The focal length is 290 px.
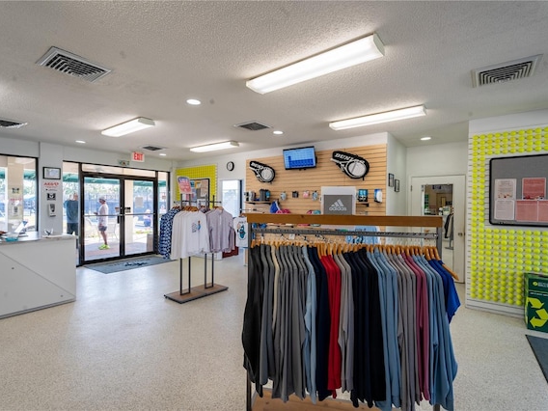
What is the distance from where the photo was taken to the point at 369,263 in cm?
162

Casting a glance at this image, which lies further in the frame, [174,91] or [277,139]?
[277,139]

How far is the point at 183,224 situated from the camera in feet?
14.9

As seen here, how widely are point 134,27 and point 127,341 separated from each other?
3213 millimetres

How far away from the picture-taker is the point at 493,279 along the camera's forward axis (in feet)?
14.1

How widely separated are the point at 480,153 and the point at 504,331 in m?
2.50

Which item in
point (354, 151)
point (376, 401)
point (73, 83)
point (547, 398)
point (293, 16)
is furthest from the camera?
point (354, 151)

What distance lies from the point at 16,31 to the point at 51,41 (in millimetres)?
211

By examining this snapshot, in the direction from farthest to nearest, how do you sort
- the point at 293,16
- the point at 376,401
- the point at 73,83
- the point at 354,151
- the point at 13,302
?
the point at 354,151 → the point at 13,302 → the point at 73,83 → the point at 293,16 → the point at 376,401

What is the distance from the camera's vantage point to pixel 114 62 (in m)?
2.67

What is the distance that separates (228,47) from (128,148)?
18.7ft

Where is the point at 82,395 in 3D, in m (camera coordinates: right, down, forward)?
(-1.61, 1.60, 2.43)

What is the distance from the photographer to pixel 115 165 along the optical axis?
784cm

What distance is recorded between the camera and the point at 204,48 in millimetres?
2438

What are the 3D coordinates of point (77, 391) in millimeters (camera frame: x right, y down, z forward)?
(-1687, 1596, 2475)

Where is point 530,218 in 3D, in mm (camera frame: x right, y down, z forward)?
(3568, 181, 4007)

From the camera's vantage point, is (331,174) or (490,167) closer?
(490,167)

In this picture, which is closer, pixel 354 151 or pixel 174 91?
pixel 174 91

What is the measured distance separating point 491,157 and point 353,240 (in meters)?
3.51

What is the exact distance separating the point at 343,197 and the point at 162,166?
307 inches

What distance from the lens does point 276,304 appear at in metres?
1.67

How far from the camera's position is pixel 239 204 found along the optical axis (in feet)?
26.0

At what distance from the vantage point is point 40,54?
2.55 meters
